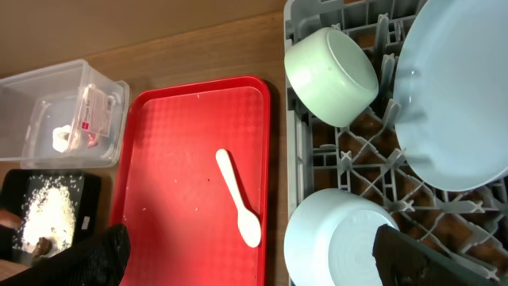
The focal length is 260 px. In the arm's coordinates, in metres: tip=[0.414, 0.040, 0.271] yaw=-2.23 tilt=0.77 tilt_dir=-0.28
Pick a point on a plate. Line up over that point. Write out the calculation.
Plate: pixel (452, 94)
Going straight down, the gripper lands at: (308, 223)
Error right in the image ≈ 0.140 m
Error up in the image ≈ 0.120 m
Image right, in the arm's axes = (cos(yaw), sin(yaw)) = (cos(-2.23), sin(-2.23)) = (-0.612, -0.790)
Image up, in the arm's axes = (-sin(yaw), cos(yaw)) = (0.790, -0.612)
Move = error right * image right + error up * image up = 0.140 * (-0.612, -0.790) + 0.120 * (0.790, -0.612) = (0.009, -0.184) m
New position = tip + move = (0.414, 0.040) + (0.009, -0.184) = (0.423, -0.144) m
Distance to move = sqrt(0.009^2 + (-0.184)^2) = 0.184 m
Lined up before the move (within 0.02 m)? 0.184 >= 0.02, so no
